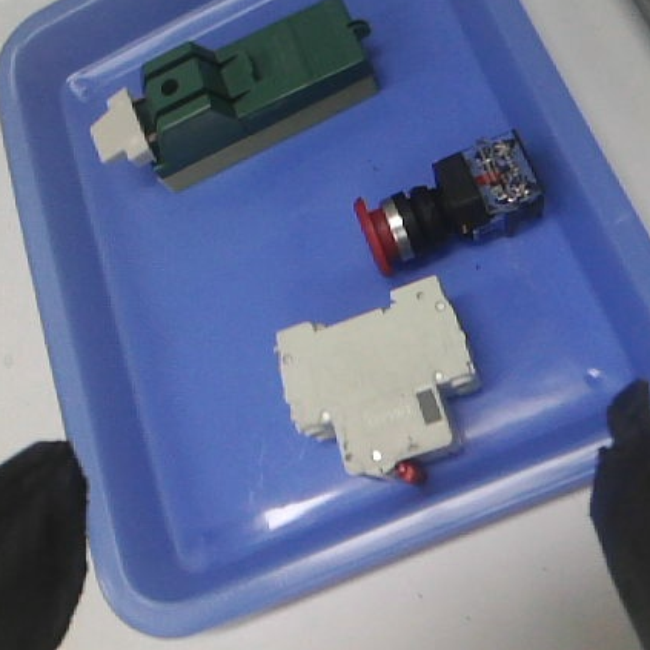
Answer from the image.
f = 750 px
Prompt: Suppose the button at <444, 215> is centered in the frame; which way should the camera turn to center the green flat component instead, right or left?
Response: left

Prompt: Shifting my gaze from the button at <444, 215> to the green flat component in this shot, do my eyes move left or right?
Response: left

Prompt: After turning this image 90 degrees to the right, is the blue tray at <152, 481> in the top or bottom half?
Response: top

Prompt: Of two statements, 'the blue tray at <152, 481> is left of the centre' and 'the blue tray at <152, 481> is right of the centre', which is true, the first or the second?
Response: the first

